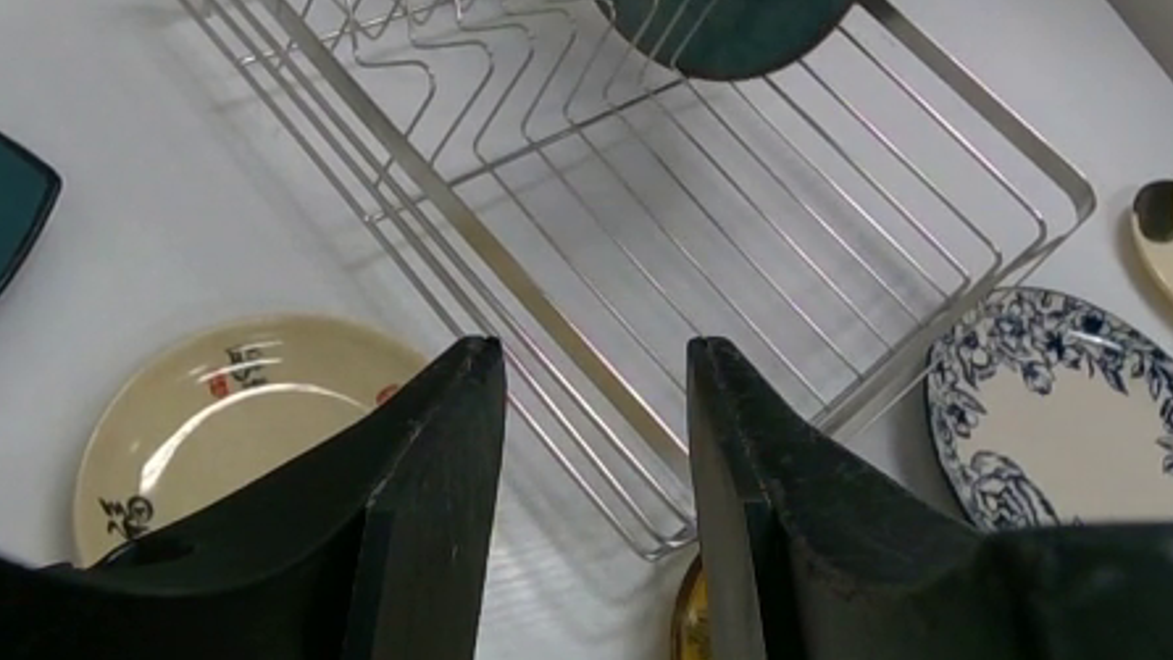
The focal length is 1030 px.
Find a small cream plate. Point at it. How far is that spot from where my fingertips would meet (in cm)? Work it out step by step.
Where the fingertips would meet: at (589, 352), depth ≈ 14.9 cm
Small cream plate: at (240, 398), depth ≈ 41.6 cm
Ahead = object depth - fingertip depth = 41.6 - 14.9 = 26.7 cm
Right of the fingertips ≈ -15.2 cm
Down from the fingertips ≈ 4.8 cm
Distance = sqrt(ahead^2 + right^2 + down^2) = sqrt(26.7^2 + (-15.2)^2 + 4.8^2) = 31.1 cm
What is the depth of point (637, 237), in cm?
55.1
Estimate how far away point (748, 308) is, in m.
0.548
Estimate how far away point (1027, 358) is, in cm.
58.3
